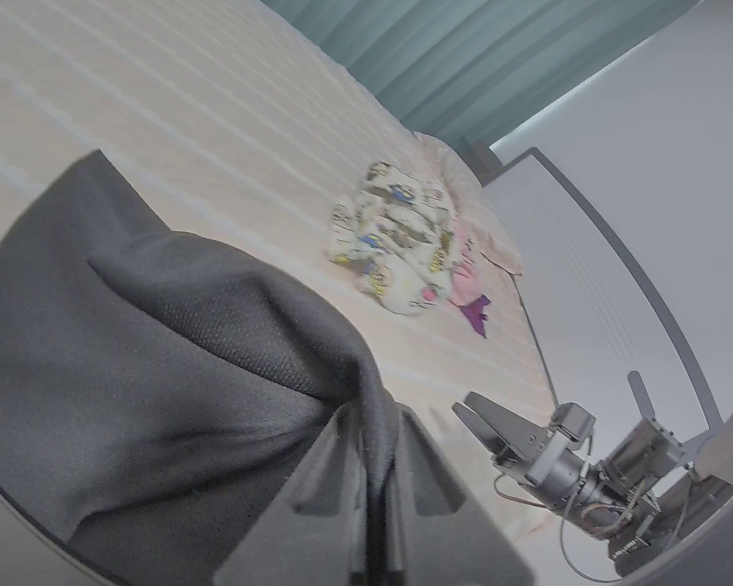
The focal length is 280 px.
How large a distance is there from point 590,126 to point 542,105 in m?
0.425

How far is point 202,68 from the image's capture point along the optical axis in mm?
311

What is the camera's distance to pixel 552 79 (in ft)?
3.761

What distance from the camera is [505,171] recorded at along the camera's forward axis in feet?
4.260

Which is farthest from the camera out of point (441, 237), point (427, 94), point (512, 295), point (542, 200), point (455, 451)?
point (427, 94)

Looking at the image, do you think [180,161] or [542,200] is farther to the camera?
[542,200]

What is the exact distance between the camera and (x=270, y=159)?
340 mm

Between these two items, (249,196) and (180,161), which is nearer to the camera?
(180,161)

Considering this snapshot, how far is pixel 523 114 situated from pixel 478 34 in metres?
0.568

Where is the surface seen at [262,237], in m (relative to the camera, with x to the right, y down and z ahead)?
(-0.108, -0.055, 0.275)

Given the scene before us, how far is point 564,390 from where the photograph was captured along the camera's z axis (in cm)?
73.7

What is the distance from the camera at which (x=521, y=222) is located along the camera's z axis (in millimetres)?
1109

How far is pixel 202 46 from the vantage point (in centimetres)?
32.9

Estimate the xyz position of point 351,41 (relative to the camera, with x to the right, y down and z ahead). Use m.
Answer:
(-0.084, -1.258, 1.076)

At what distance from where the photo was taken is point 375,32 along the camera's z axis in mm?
1037

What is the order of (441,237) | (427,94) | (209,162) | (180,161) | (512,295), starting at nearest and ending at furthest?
(180,161) < (209,162) < (441,237) < (512,295) < (427,94)

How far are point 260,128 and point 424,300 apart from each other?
345 mm

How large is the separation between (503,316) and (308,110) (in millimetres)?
756

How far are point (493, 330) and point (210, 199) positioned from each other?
657mm

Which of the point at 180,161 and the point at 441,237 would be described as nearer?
the point at 180,161

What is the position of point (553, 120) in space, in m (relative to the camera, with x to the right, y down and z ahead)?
(1.061, -0.954, 1.207)

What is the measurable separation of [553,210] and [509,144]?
67.0 cm

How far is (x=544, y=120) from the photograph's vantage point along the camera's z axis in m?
1.254
